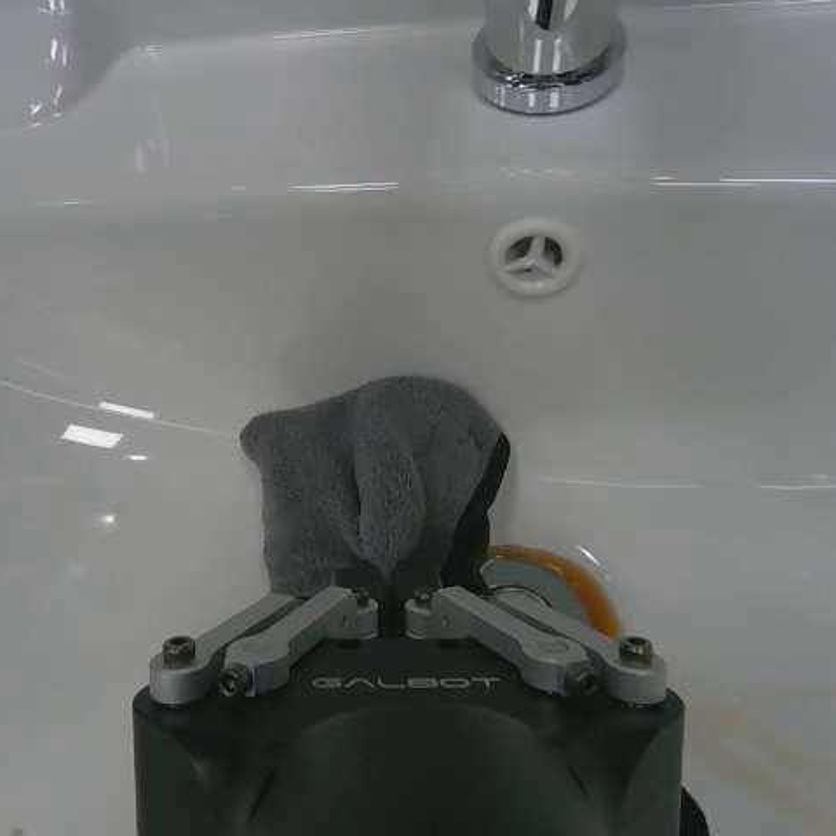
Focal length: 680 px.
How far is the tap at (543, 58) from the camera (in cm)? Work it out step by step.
True size ≈ 4.8 cm
Edge pixels: (472, 58), (620, 58)
Apparent size = 620 - 472 = 148 px
Depth = focal length × true size / apparent size = 680 × 4.8 / 148 = 22.1 cm
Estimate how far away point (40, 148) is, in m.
0.265
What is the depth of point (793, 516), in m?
0.242
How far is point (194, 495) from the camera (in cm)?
28.2
